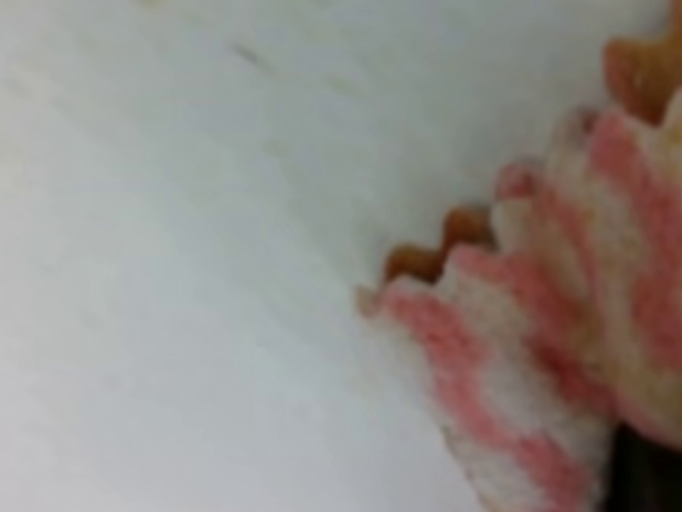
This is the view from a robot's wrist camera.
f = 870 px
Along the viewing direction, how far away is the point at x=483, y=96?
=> The depth is 0.113 metres.
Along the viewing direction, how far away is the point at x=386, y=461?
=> The depth is 0.126 metres.
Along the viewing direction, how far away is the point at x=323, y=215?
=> The depth is 0.118 metres.
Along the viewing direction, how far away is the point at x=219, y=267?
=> The depth is 0.121 metres.
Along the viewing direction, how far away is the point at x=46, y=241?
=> The depth is 0.121 metres.
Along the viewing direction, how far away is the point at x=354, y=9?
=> The depth is 0.111 metres.
